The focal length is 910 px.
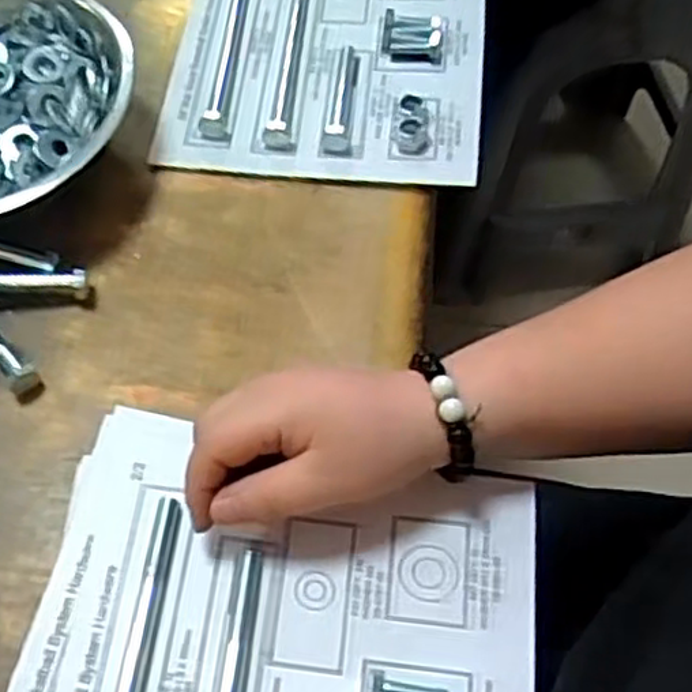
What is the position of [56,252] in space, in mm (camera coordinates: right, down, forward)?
(-157, -51, 481)

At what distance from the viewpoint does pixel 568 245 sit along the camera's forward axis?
1291 millimetres

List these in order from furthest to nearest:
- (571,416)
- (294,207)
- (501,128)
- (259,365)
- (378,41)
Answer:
1. (501,128)
2. (378,41)
3. (294,207)
4. (259,365)
5. (571,416)

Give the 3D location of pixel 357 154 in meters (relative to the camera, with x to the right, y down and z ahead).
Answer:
(0.006, -0.111, 0.531)

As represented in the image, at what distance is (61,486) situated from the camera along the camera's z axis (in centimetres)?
42.3

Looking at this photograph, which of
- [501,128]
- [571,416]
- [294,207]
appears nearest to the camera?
[571,416]

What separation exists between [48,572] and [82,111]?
248mm

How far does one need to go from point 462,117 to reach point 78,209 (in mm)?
228

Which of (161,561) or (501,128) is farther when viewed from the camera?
(501,128)

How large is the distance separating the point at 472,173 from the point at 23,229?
249 mm

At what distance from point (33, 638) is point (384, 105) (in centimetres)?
35.8

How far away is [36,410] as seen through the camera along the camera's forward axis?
0.445m

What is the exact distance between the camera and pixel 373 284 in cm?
49.0

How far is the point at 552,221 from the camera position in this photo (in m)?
1.261

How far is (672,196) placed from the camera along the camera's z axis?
4.156 feet

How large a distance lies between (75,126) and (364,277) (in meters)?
0.179

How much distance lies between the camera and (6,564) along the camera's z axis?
1.324ft

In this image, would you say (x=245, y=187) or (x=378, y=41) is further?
(x=378, y=41)

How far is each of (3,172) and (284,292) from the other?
0.168 m

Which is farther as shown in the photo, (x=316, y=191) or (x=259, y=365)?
(x=316, y=191)

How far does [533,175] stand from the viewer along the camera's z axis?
160.5cm

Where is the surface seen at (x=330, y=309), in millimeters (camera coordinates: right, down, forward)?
(-9, -19, 483)

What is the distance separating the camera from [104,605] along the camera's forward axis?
378 millimetres
